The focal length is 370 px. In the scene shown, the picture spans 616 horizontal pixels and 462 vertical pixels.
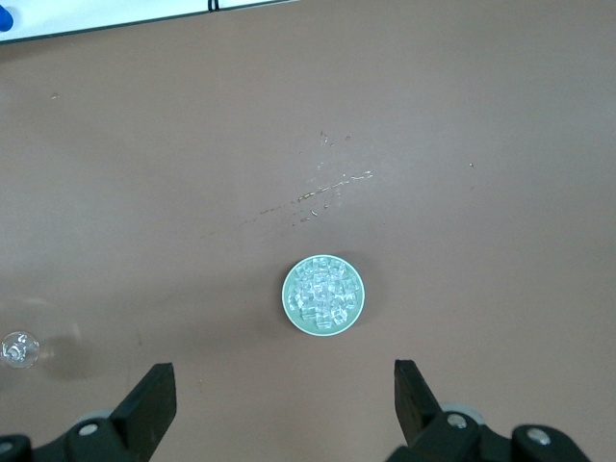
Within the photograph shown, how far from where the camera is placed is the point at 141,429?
0.12 meters

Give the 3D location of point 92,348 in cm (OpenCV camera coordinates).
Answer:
(-39.3, 21.1, 66.8)

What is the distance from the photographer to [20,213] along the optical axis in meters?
0.65

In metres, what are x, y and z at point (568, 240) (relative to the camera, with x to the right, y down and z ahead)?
(0.457, 0.013, 0.652)

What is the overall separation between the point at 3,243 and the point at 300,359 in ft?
1.87

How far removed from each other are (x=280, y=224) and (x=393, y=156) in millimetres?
229

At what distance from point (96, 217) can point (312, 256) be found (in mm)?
388

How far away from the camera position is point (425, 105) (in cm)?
64.1

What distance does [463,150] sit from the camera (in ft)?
2.12

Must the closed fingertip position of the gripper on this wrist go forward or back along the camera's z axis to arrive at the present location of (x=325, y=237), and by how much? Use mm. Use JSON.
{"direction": "forward", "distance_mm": 491}

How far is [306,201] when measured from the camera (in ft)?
2.14

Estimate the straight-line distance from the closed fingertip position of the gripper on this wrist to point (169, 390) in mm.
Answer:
48

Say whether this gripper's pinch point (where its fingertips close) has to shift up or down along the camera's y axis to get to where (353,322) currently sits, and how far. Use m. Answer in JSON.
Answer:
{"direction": "down", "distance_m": 0.087}

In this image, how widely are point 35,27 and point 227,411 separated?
2.472 feet

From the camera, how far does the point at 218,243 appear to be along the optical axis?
65.6 cm

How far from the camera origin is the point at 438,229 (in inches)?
25.70

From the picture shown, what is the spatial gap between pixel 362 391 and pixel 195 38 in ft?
2.25

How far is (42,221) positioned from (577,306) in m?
0.96

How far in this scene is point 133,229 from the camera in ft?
2.15

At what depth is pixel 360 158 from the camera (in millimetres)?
647

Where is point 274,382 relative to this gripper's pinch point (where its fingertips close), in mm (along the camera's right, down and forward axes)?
(-53, 211, 505)

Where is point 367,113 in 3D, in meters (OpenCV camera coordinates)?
(0.099, -0.206, 0.642)
